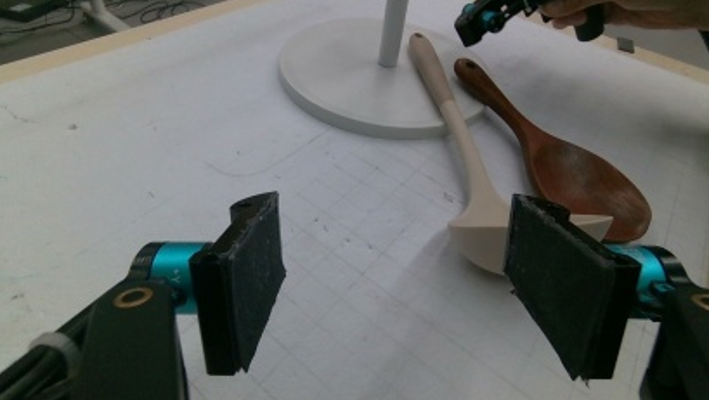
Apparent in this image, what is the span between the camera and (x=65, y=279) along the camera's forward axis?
201 millimetres

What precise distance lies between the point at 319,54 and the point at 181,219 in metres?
0.22

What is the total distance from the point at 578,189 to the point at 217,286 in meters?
0.27

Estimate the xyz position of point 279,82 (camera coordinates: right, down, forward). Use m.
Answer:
(-0.069, -0.109, 0.348)

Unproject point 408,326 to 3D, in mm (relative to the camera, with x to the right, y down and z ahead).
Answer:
(29, 68, 200)

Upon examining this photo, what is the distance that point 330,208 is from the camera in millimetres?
251

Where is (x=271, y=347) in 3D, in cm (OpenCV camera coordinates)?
(-4.1, 7.3, 18.7)

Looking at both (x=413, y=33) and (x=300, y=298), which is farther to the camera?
(x=413, y=33)

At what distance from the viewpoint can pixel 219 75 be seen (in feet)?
1.14

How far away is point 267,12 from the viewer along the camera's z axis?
0.45 meters

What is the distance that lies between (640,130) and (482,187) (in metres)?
0.22

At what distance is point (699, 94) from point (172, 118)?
546mm

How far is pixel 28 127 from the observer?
0.917 ft

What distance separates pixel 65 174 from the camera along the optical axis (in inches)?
9.91

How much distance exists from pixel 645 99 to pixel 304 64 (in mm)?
361

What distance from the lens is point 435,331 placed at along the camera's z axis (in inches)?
7.86

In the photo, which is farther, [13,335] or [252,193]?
[252,193]

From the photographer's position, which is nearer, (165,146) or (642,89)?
(165,146)

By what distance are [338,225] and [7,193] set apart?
209 mm

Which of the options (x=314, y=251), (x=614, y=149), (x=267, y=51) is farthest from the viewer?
(x=267, y=51)

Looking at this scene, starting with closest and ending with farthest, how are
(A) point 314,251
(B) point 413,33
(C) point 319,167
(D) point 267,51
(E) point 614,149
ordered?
1. (A) point 314,251
2. (C) point 319,167
3. (E) point 614,149
4. (D) point 267,51
5. (B) point 413,33

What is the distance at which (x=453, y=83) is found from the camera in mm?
351

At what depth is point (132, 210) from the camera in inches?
9.29
